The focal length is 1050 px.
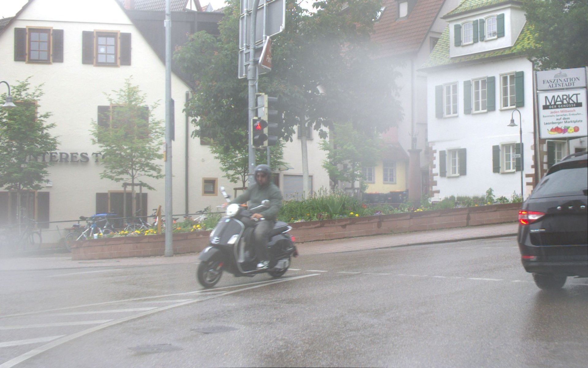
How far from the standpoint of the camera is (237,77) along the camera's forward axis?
26.3 m

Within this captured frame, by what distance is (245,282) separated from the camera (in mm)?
14431

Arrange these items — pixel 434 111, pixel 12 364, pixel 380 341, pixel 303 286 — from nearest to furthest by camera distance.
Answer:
pixel 12 364
pixel 380 341
pixel 303 286
pixel 434 111

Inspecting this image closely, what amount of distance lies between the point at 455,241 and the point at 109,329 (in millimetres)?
12331

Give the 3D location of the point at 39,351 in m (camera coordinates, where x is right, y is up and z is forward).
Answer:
(-2.13, -1.43, 8.83)

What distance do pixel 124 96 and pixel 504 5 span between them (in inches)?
790

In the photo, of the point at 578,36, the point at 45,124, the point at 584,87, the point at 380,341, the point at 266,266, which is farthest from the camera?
the point at 45,124

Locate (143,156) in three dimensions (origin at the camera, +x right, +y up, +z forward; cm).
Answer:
(-568, 90, 4015)

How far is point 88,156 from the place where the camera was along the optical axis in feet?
131

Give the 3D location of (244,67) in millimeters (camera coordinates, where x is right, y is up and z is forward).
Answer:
(-1184, 2788, 26066)

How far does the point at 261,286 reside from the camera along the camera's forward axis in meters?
13.7

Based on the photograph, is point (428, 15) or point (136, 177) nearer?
point (136, 177)

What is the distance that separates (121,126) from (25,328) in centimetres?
2792

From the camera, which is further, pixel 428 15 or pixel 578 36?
pixel 428 15

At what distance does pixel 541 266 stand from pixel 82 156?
3133 cm

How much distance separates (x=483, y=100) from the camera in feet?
169

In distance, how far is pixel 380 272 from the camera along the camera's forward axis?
14714 millimetres

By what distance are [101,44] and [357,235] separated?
19.3 m

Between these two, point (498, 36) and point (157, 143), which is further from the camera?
point (498, 36)

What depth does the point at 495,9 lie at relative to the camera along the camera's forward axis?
166ft

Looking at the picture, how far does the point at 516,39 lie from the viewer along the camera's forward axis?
49718 mm

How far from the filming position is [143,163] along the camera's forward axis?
37.8 m

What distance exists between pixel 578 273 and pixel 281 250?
17.8ft
